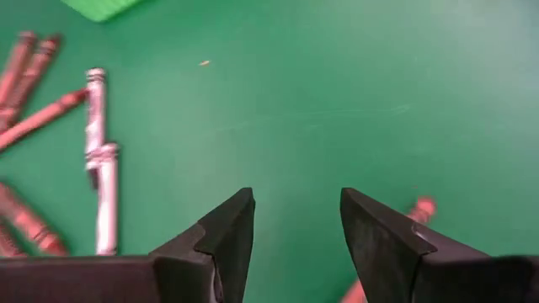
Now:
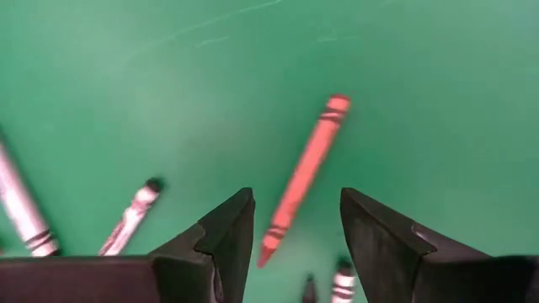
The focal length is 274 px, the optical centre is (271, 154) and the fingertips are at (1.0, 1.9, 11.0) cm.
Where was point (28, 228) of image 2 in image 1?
[103, 242]
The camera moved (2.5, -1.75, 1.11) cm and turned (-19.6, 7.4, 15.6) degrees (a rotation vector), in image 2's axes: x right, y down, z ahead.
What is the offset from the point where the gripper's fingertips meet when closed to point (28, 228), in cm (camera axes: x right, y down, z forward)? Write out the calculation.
In image 1: (103, 242)
Lens distortion: small
Corrected for the turn = (103, 242) rotated by (19.6, -7.4, -15.6) degrees = (85, 196)
Parallax in x = 85 - 28 = 57 px
Pixels from centre = 85 - 271 = -186 px
Depth = (focal length * move right - pixels from centre * move ahead) / parallax = (274 * 2.5 - (-186) * 1.11) / 57 = (685 - (-206.46)) / 57 = 891.46 / 57 = 15.6 cm
Right of the camera ≈ -14.1 cm
Down from the camera ≈ 4.3 cm
Offset = (right, down, depth) - fingertips = (-14.1, 4.3, 15.6) - (1.0, 1.9, 11.0) = (-15.1, 2.4, 4.6) cm
Would closing now pinch that exact spot? no
